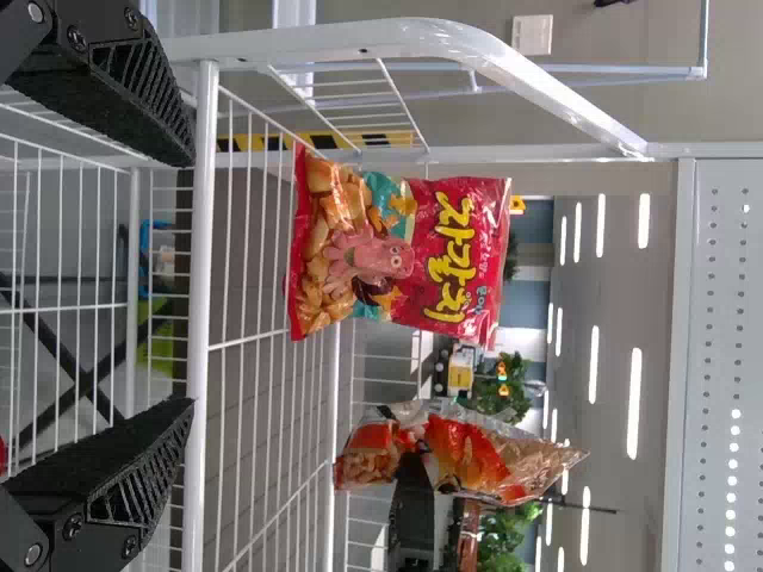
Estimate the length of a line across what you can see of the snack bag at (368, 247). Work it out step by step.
Real size: about 21.1 cm
Opposite edges: (292, 243), (505, 257)
Apparent size = sqrt((505 - 292)^2 + (257 - 243)^2) = 213 px
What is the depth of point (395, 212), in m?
0.426
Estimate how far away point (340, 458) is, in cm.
42.8
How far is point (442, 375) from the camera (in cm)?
795.2
